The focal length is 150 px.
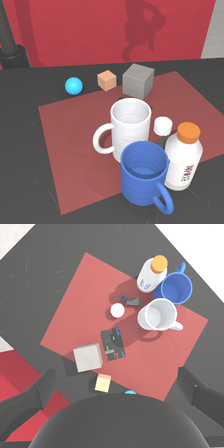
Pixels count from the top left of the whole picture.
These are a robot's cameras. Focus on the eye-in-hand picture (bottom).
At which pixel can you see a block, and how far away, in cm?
[103,383], 39.1 cm

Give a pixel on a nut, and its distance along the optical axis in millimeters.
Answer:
(122,296), 407 millimeters

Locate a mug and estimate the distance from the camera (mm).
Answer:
(159,315), 410 mm

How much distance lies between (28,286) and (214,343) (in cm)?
53.1

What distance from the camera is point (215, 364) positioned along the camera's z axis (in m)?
0.417

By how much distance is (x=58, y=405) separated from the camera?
89.2 centimetres

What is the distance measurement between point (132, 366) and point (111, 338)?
0.097 m

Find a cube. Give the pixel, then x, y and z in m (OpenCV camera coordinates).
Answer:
(88,357), at (-0.056, 0.052, 0.367)

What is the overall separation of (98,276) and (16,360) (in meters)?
0.787

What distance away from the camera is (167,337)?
416mm

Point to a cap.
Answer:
[117, 310]

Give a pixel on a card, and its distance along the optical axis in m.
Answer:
(112, 343), 0.420 m

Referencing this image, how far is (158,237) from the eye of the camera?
0.405m

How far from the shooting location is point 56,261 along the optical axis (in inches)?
16.31

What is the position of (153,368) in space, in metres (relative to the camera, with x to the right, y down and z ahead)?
(0.119, 0.091, 0.421)

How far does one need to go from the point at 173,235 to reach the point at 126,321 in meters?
1.072

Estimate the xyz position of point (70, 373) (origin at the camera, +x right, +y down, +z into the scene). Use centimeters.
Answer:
(-11.4, 10.6, 42.8)

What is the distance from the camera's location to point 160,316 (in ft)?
1.346

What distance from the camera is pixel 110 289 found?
414 mm

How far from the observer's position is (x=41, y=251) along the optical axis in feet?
1.358
